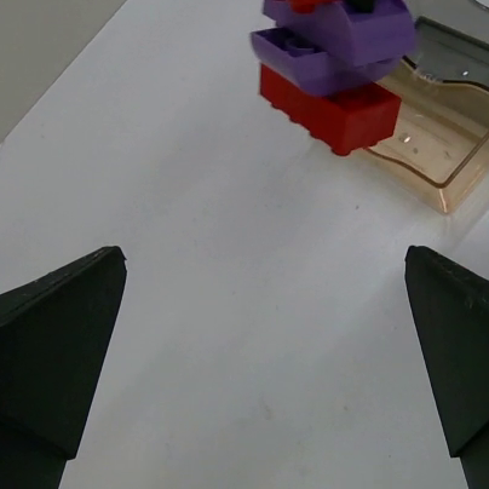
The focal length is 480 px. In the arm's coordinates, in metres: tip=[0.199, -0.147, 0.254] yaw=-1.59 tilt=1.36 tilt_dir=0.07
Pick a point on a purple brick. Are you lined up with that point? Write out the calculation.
Purple brick: at (357, 38)
Going straight down, the gripper lands at: (398, 358)
Error right in the picture ≈ 0.038 m (measured in the arm's xy plane; from this camera angle, the point appears left of the landing spot)
Error up in the picture ≈ 0.075 m
Picture right, in the arm's axes = (cos(yaw), sin(yaw)) = (cos(-1.59), sin(-1.59)) = (-0.019, -1.000)
Picture up, in the arm's axes = (-sin(yaw), cos(yaw)) = (1.000, -0.019)
Move = error right × picture right + error up × picture up = 0.038 × (-0.019, -1.000) + 0.075 × (1.000, -0.019) = (0.074, -0.039) m
Target = tip + move = (0.199, -0.147) + (0.074, -0.039) = (0.273, -0.186) m
Length of the move = √(0.074² + (-0.039)²) = 0.084 m
Lined up (within 0.02 m)? 0.084 ≥ 0.02, so no
